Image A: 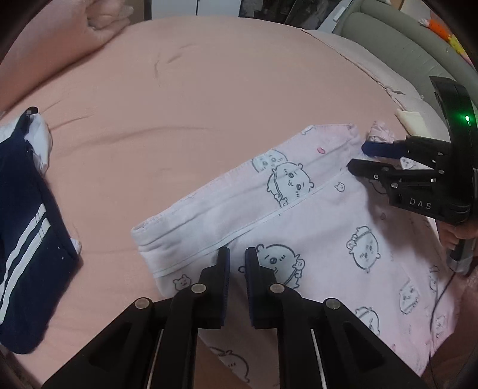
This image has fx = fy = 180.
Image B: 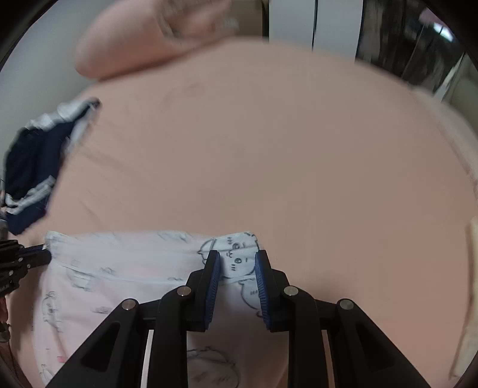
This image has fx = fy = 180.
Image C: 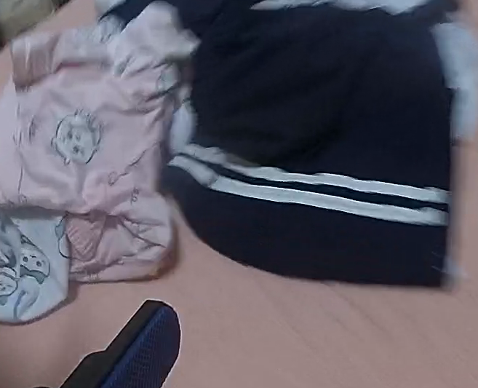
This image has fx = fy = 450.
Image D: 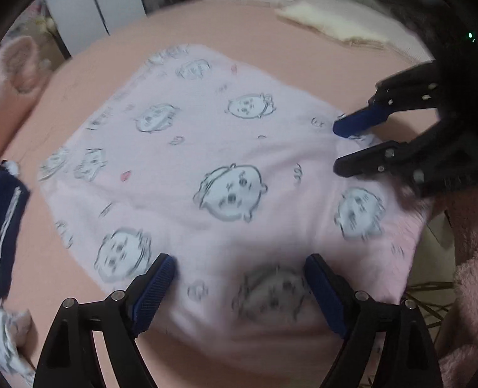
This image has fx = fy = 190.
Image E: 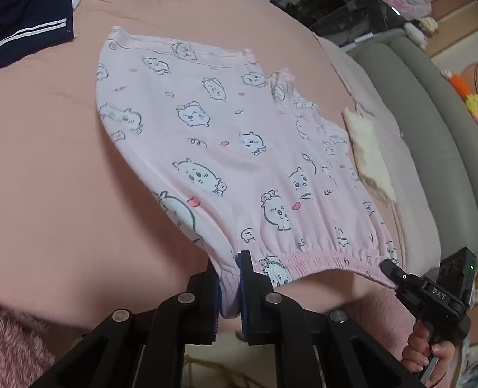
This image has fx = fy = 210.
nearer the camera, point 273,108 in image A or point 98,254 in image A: point 98,254 in image A
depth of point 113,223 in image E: 0.165 metres
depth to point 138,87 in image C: 0.309 metres
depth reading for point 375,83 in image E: 0.949 metres
